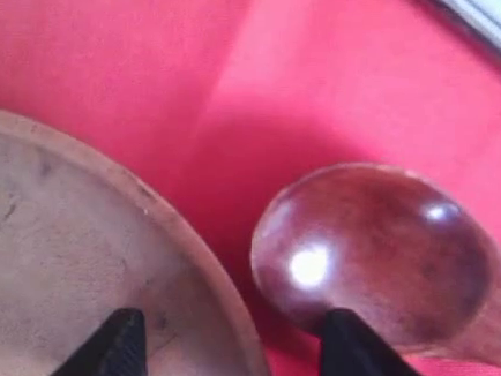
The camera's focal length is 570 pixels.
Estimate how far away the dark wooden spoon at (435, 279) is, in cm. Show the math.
Actual size ≈ 3.4 cm
Endpoints: (419, 351), (454, 202)
Size in the image = √((454 - 419)² + (351 - 202)²) = 153 px
Distance = focal length × actual size / size in the image = 570 × 3.4 / 153 = 12.7 cm
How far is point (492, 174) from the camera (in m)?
0.12
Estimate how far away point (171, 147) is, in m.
0.12
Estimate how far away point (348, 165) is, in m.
0.11
